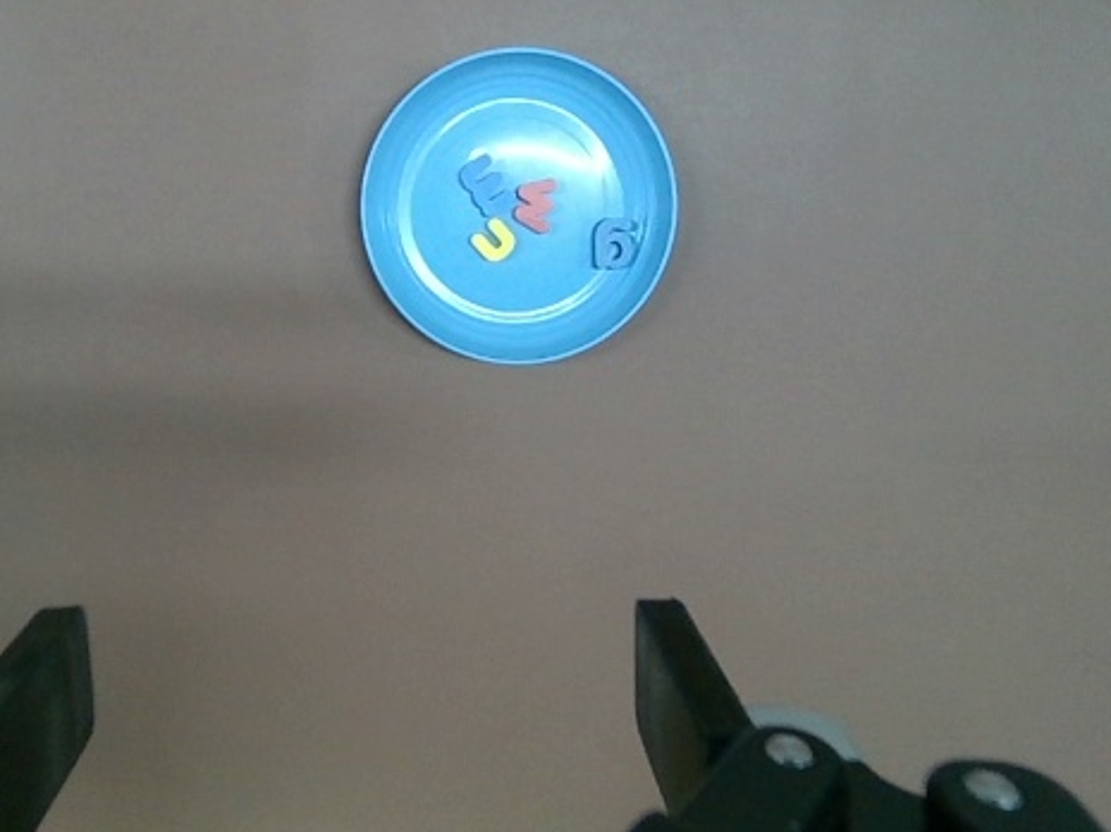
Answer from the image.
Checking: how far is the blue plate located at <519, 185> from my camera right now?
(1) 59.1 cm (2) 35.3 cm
1
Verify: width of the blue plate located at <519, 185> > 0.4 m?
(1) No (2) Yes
1
